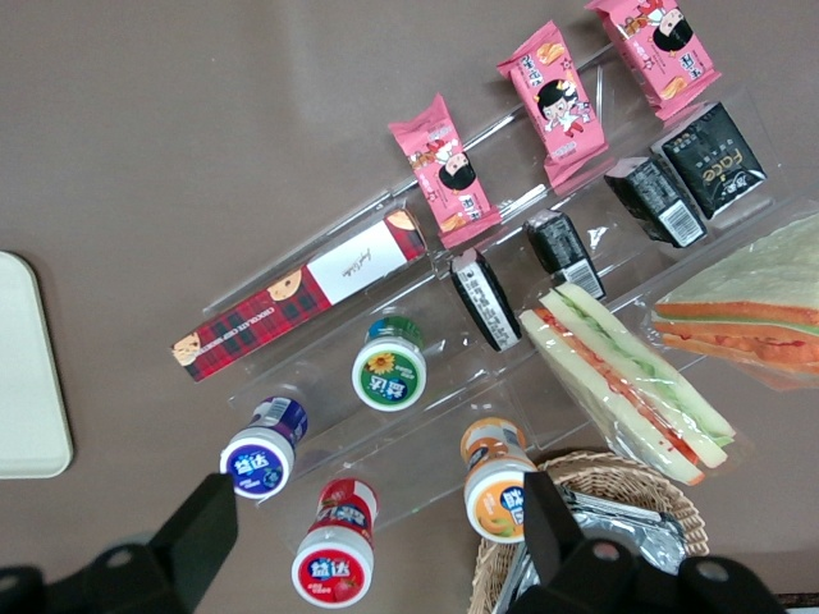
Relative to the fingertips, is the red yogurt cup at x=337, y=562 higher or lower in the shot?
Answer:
lower
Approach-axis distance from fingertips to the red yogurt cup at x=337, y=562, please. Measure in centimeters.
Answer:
15.7 centimeters
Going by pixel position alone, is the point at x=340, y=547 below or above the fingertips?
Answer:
below
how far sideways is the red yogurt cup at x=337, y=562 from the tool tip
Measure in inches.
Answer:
left by 1.7 inches
